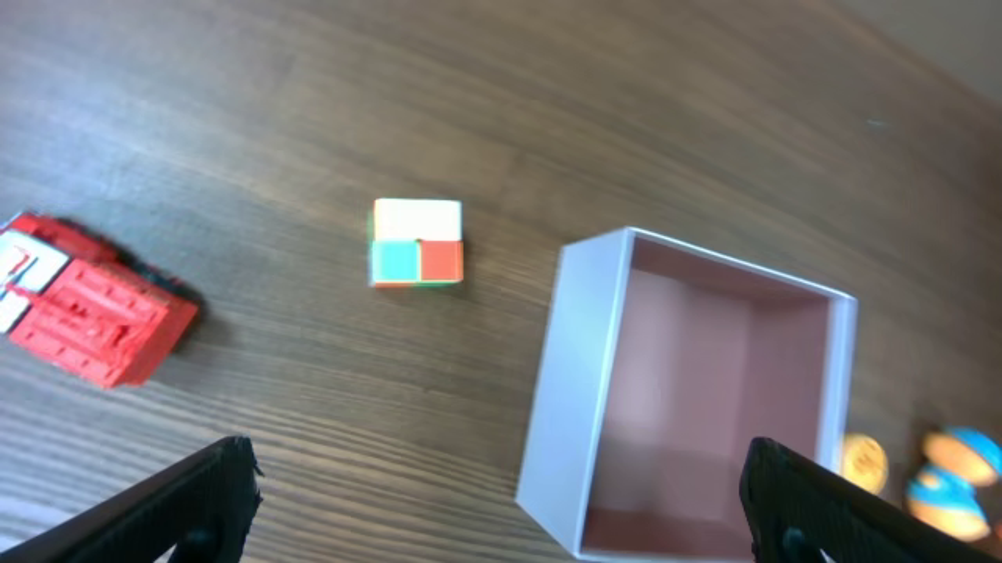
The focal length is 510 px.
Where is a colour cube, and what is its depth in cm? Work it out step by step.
Pixel: (415, 244)
Endpoints: (371, 242), (461, 242)
Apparent span = 461 − 371 = 90 px
Real span ≈ 5.2 cm
Depth = focal length × real span ÷ apparent span = 510 × 5.2 ÷ 90 = 29.5 cm
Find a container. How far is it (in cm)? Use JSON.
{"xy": [697, 351], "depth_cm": 41.7}
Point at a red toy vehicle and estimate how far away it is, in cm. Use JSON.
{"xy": [96, 313], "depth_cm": 23.2}
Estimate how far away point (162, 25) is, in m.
0.308
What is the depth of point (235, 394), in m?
0.306
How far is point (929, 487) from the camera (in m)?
0.468
